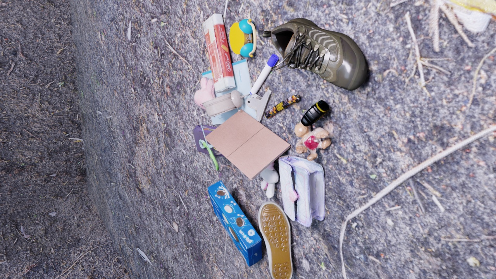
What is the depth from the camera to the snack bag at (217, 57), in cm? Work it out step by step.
Opposite edges: (212, 14), (226, 90)
Actual span parallel to the image plane ≈ 23.3 cm
Span in the image = √((226 − 212)² + (90 − 14)²) = 77 px
Focal length ≈ 360 px
Distance from the camera = focal length × actual span ÷ span in the image = 360 × 23.3 ÷ 77 = 108.9 cm
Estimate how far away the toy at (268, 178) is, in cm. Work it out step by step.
Opposite edges: (270, 163), (272, 197)
Actual span parallel to the image plane ≈ 9.7 cm
Span in the image = √((272 − 270)² + (197 − 163)²) = 34 px
Distance from the camera = focal length × actual span ÷ span in the image = 360 × 9.7 ÷ 34 = 102.7 cm
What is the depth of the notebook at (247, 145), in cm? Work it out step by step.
Opposite edges: (225, 121), (271, 162)
Actual span parallel to the image plane ≈ 17.2 cm
Span in the image = √((271 − 225)² + (162 − 121)²) = 62 px
Distance from the camera = focal length × actual span ÷ span in the image = 360 × 17.2 ÷ 62 = 99.9 cm
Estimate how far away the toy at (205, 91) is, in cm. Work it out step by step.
Opposite edges: (212, 79), (200, 107)
Actual span parallel to the image plane ≈ 10.0 cm
Span in the image = √((212 − 200)² + (107 − 79)²) = 30 px
Distance from the camera = focal length × actual span ÷ span in the image = 360 × 10.0 ÷ 30 = 120.0 cm
